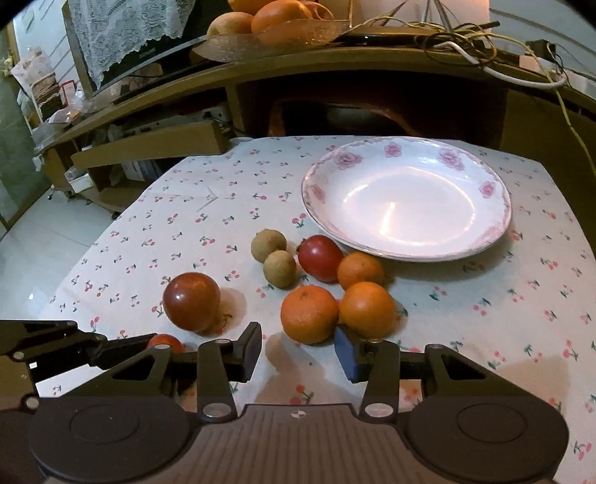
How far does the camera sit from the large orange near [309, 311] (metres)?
0.153
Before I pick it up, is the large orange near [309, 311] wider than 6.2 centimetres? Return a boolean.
False
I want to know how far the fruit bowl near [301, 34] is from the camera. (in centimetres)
26.0
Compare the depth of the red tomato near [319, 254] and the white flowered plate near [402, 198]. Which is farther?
white flowered plate
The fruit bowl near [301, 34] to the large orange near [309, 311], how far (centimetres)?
33.2
